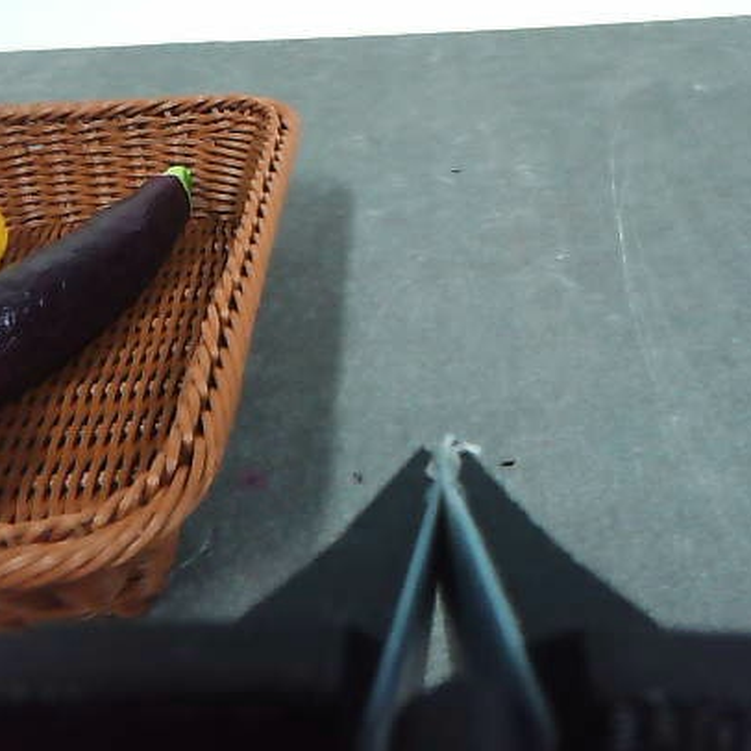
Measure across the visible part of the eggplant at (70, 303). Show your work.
True size: about 3.9 cm
Endpoints: (39, 250), (92, 340)
Size in the image = sqrt((92 - 39)^2 + (340 - 250)^2) = 104 px
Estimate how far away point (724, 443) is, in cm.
30.1
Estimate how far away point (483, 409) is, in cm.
31.9
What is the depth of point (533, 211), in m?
0.45
